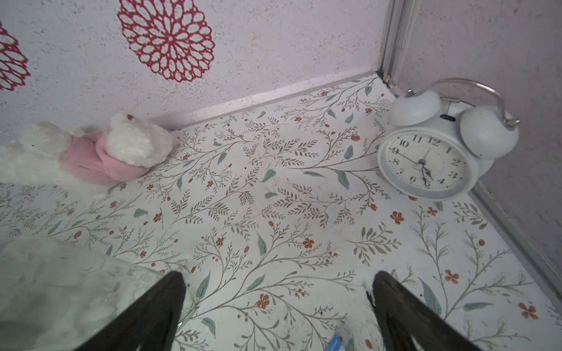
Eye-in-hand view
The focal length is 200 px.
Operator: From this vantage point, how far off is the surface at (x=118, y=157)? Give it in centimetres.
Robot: 36.2 cm.
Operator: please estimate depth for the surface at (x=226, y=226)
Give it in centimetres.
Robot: 32.6 cm.
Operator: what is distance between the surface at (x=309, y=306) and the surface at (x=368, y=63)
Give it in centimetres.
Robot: 52.7 cm.
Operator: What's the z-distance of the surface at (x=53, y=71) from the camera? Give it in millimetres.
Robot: 428 mm.
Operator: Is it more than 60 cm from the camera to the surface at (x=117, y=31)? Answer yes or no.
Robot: No.
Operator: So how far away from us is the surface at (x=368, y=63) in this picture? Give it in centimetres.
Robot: 50.5 cm.
